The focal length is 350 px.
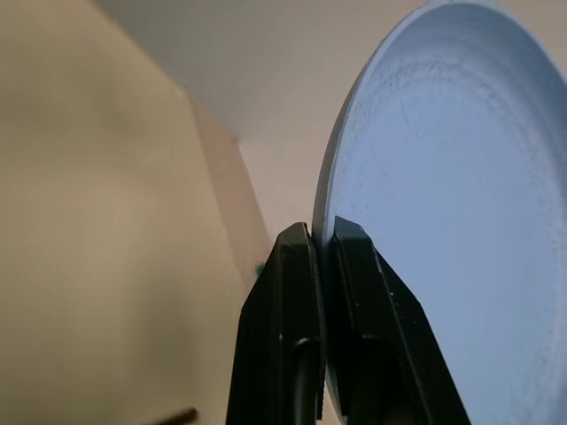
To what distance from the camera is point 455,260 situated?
0.147 m

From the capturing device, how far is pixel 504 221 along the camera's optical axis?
17.0 centimetres

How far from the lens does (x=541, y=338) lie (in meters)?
0.170

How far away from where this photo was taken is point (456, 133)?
0.153m

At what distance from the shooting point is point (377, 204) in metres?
0.125

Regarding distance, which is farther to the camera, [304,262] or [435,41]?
[435,41]

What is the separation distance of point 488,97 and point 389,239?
9.3 cm

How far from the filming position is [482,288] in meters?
0.156

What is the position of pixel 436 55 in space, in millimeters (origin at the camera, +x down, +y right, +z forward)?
(-62, 62, 138)

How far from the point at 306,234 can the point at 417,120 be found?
0.085 m

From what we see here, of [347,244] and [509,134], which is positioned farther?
[509,134]

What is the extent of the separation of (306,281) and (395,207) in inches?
2.93

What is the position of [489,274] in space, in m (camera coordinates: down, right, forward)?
(0.030, 0.097, 0.160)

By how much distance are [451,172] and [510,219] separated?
51 mm

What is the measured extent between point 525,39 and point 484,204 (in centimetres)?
7.4

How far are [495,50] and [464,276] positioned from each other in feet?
0.329

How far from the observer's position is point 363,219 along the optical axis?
0.395ft

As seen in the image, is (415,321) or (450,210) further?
(450,210)

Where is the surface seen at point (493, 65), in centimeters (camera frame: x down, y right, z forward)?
(-6.6, 9.7, 15.7)

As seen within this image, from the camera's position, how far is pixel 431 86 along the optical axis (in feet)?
0.464

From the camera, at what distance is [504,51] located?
0.155 meters
